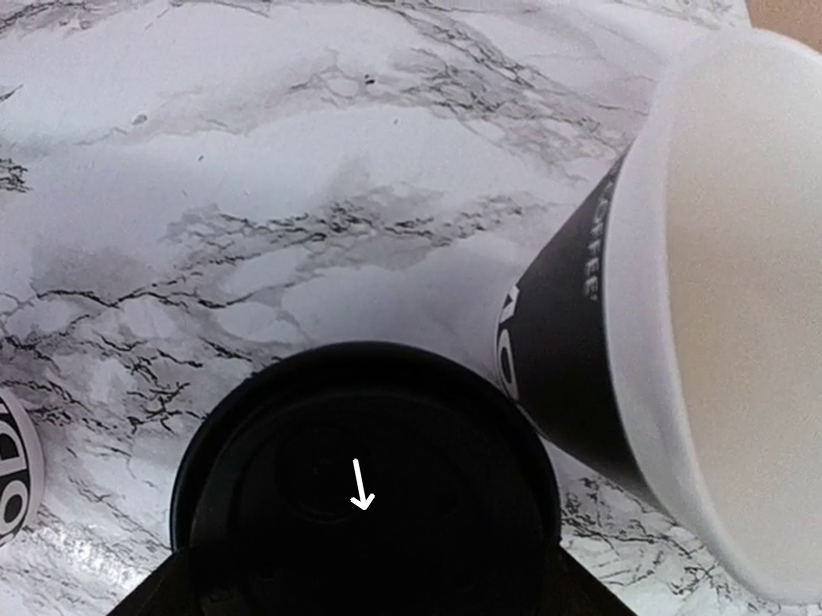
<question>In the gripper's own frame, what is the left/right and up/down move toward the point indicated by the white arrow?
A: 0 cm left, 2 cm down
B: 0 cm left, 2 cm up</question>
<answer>B</answer>
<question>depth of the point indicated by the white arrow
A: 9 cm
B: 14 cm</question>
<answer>A</answer>
